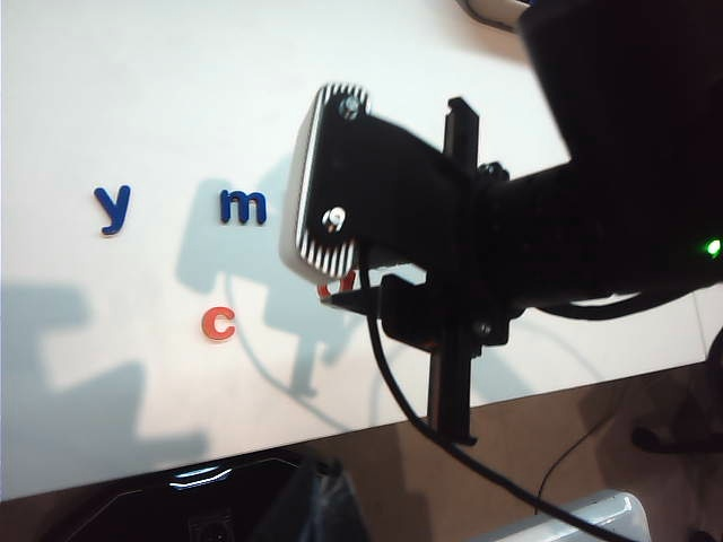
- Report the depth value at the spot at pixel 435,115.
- It's about 48.4 centimeters away.
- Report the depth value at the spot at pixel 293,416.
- It's about 38.0 centimeters away.
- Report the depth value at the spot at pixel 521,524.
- It's about 50.0 centimeters away.
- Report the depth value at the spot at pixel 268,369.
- It's about 37.8 centimeters away.
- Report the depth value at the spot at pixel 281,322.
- It's about 38.8 centimeters away.
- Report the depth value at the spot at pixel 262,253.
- It's about 39.1 centimeters away.
